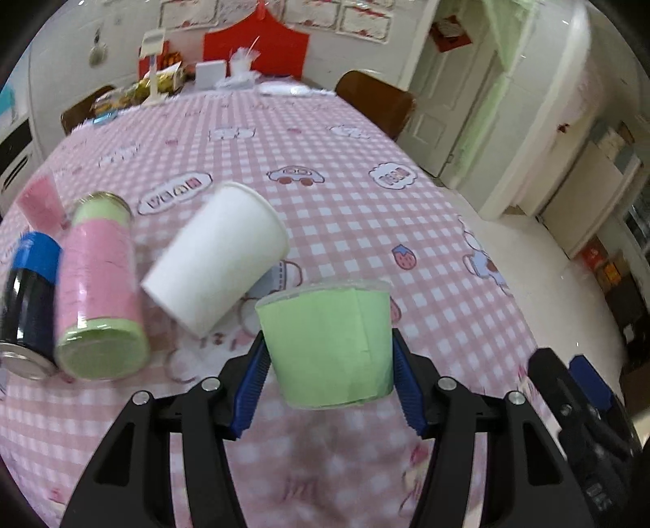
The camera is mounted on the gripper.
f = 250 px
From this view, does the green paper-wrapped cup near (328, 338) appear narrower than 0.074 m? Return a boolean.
true
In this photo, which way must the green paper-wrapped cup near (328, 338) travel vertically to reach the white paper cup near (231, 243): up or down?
up
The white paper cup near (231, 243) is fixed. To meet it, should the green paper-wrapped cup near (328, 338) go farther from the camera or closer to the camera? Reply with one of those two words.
farther
